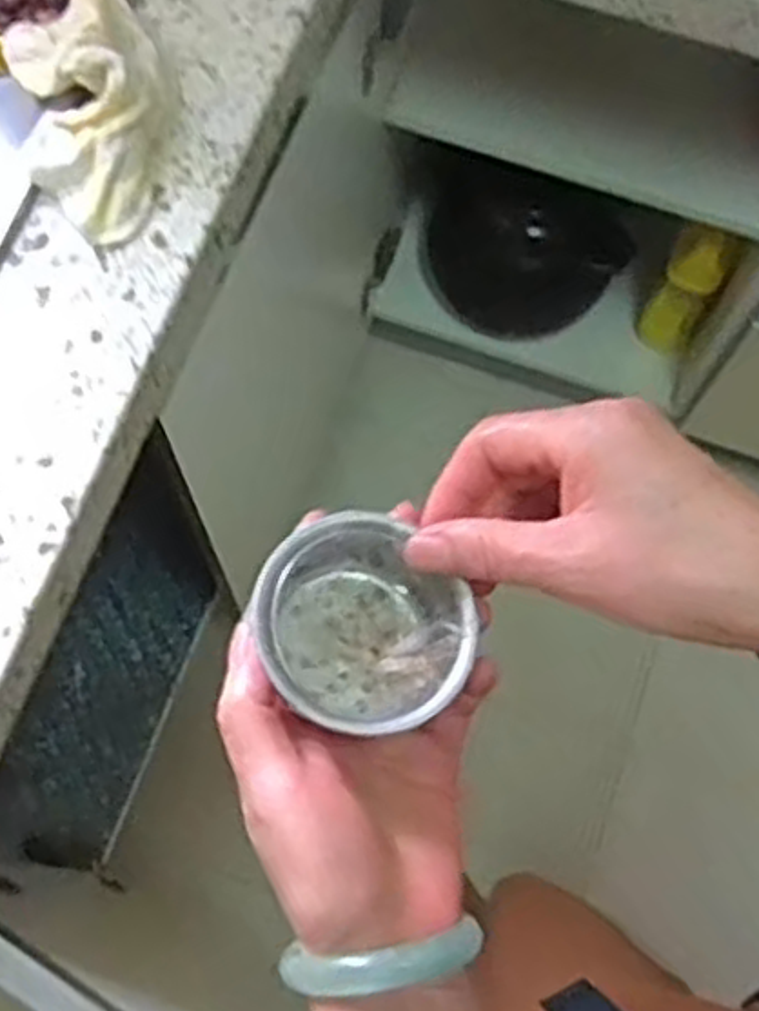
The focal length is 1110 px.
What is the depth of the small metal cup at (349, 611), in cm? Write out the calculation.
Opposite edges: (245, 621), (482, 621)
Real size: about 8.2 cm
Size in the image = 482 - 245 = 237 px
Depth = focal length * real size / size in the image = 1110 * 8.2 / 237 = 38.4 cm
